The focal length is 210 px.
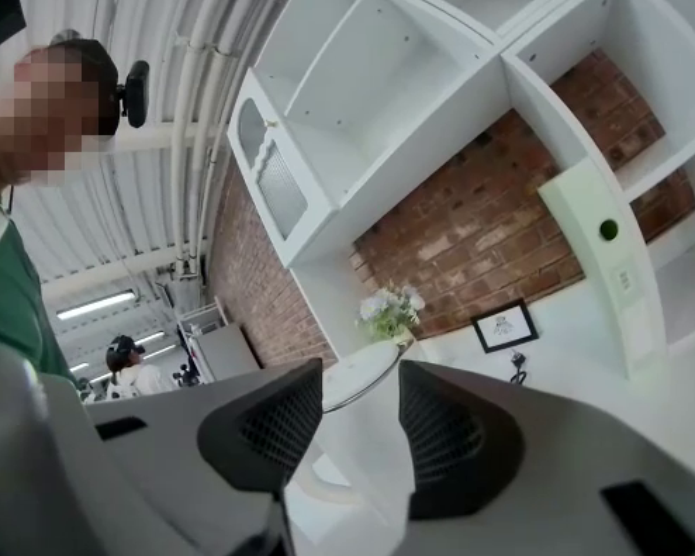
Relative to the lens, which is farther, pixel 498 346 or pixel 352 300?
pixel 352 300

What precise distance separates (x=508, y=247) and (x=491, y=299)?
0.552 ft

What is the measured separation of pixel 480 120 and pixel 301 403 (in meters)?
0.548

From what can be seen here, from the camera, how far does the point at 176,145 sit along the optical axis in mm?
1120

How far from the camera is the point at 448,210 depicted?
0.580 m

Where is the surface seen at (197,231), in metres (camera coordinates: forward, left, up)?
(2.157, 1.738, 0.508)

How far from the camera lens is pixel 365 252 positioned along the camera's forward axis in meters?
0.850

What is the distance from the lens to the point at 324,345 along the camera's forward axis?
1.314 m

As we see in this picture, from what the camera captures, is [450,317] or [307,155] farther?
[450,317]

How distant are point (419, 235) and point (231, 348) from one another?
8.542 feet

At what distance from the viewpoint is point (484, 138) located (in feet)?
1.435

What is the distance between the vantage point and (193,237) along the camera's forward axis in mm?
2187

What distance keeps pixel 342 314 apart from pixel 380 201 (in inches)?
14.95

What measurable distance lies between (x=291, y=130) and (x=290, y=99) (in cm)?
18.8

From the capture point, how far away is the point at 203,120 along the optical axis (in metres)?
1.073

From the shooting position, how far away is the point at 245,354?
245.7cm

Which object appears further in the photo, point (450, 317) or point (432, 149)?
point (450, 317)

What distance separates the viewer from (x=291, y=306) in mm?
1444

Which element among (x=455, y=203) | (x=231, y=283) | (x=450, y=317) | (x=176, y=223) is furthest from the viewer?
(x=231, y=283)

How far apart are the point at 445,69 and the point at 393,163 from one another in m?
0.363

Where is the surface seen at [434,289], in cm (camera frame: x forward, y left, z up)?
(69.6, -29.6, -4.1)

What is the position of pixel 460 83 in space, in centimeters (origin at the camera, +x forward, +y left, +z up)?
(21.4, -16.4, 28.3)

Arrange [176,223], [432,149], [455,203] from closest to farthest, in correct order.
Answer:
[432,149]
[455,203]
[176,223]
